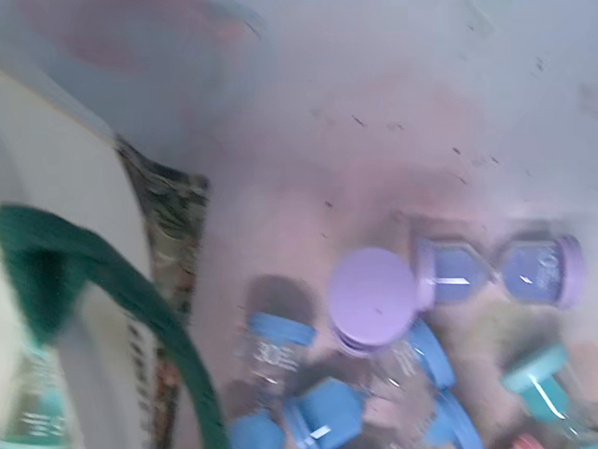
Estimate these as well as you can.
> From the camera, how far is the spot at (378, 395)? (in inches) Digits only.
13.4
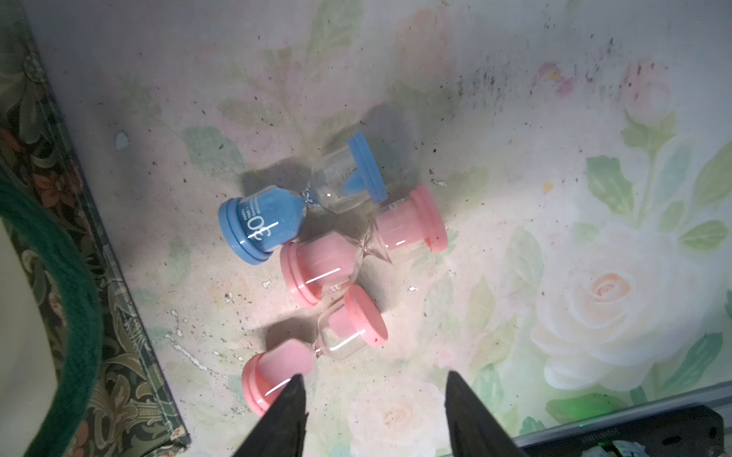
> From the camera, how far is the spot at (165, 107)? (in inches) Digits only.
7.1
